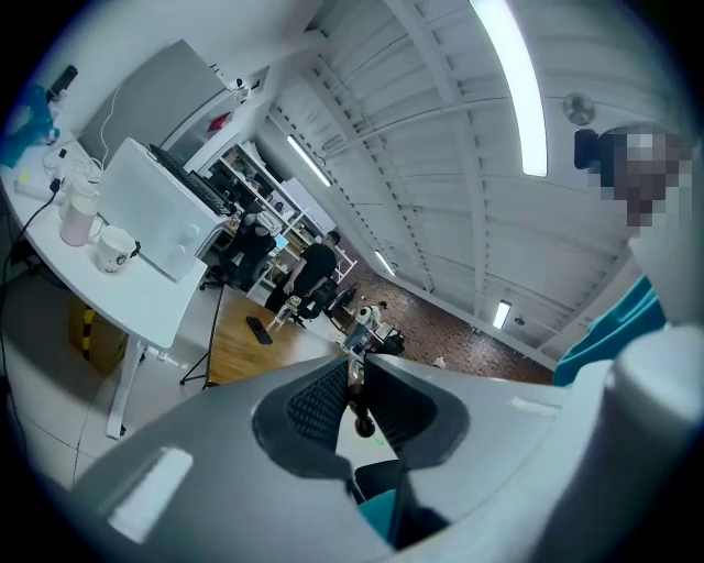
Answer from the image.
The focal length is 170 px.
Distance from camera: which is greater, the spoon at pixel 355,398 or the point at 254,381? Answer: the spoon at pixel 355,398
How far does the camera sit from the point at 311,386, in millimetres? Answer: 70 mm
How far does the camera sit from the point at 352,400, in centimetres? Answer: 9.9 cm
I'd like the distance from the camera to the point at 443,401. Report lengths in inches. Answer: 2.0 in
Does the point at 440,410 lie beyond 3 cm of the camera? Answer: yes
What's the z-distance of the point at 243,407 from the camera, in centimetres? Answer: 4.5 cm
